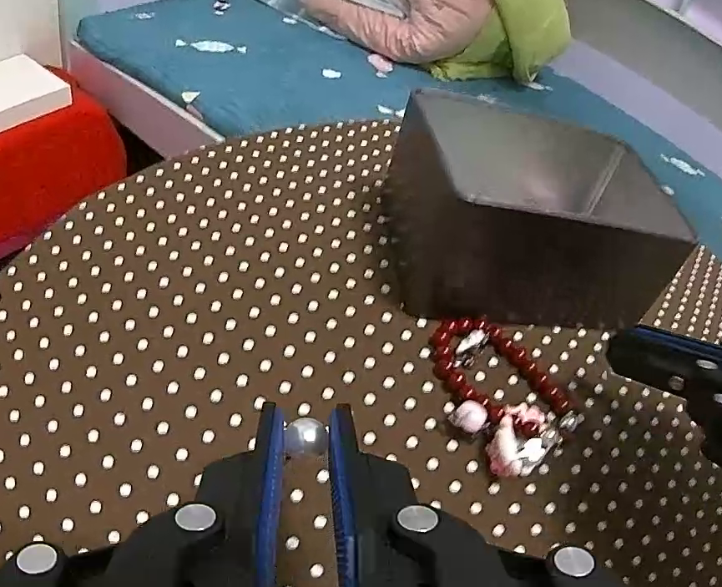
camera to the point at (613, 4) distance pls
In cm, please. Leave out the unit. 126.4
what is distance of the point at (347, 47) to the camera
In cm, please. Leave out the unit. 120.5
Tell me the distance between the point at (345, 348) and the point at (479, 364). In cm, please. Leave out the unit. 6.1
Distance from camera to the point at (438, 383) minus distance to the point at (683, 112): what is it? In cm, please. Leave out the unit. -108.9
